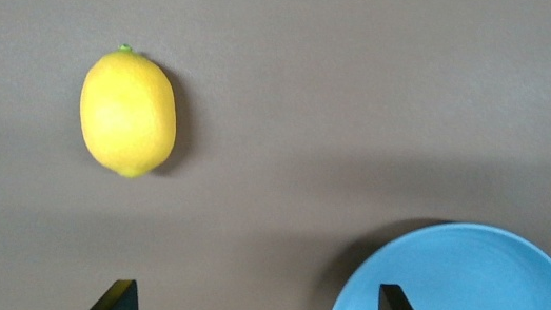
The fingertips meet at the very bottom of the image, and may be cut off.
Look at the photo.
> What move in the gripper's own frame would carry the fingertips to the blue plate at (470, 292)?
Right 15.6cm / down 6.3cm / forward 14.9cm
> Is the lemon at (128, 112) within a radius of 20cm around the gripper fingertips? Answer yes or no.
Yes
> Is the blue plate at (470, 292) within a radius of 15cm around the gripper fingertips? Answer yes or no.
No
